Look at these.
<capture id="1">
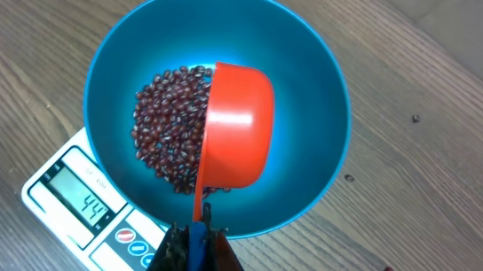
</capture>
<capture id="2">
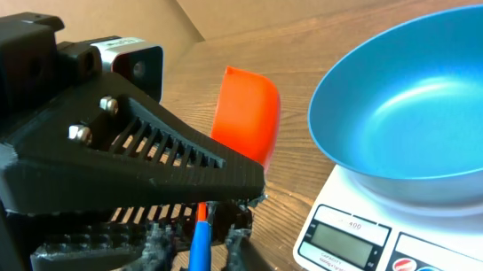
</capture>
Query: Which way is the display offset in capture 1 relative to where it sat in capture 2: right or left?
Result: Left
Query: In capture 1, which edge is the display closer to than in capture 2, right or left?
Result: Left
